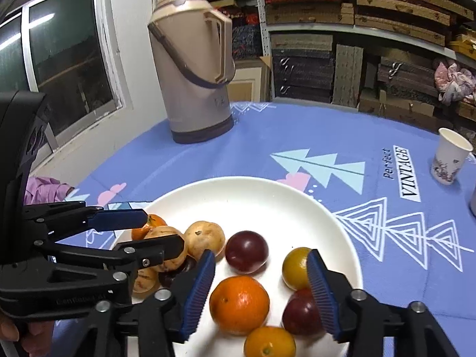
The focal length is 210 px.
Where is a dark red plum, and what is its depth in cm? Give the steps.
Pixel: (246, 251)
Opposite edges: (224, 252), (268, 252)
Size in the image = 268 - 224 = 44 px
Real size ~ 3.8 cm
Distance from the camera = focal length * real size / size in the image = 210 * 3.8 / 44 = 18.1 cm
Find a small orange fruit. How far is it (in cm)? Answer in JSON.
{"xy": [269, 349], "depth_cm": 11.1}
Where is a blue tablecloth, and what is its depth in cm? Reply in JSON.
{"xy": [298, 137], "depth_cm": 40.3}
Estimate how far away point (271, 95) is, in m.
1.28
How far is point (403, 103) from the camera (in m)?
0.90
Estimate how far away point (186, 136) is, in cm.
43.6
